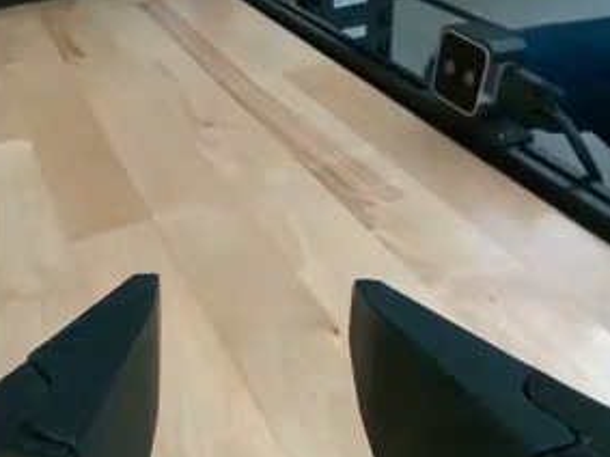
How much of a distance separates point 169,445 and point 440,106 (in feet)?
0.820

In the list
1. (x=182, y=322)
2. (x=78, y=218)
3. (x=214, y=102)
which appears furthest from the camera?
(x=214, y=102)

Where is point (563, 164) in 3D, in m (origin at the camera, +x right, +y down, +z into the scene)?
(0.119, -0.031, 0.350)

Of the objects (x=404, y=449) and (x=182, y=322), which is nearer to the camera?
(x=404, y=449)

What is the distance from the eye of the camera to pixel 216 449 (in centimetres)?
22.6

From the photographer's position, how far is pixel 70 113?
0.404 meters

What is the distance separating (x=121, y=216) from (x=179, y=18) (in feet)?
0.787

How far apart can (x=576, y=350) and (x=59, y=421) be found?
0.753 ft

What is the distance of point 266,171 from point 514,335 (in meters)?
0.140

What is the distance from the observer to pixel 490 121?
38.3cm

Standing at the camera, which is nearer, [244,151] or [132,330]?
[132,330]

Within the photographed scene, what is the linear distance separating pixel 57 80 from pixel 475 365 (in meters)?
0.418

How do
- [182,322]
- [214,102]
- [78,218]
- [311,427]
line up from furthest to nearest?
1. [214,102]
2. [78,218]
3. [182,322]
4. [311,427]

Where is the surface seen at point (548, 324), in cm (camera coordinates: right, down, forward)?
(8.5, 3.3, 26.8)

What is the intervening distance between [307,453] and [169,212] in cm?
14.1

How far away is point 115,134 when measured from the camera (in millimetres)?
383

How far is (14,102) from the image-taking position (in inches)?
16.62

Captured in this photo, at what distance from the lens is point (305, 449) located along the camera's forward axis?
227 millimetres

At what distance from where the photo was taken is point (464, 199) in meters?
0.325

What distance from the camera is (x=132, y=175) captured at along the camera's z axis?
34.9cm

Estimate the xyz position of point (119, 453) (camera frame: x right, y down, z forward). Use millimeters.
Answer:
(-20, 24, 73)

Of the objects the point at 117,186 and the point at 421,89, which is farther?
the point at 421,89

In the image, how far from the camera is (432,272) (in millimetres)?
289
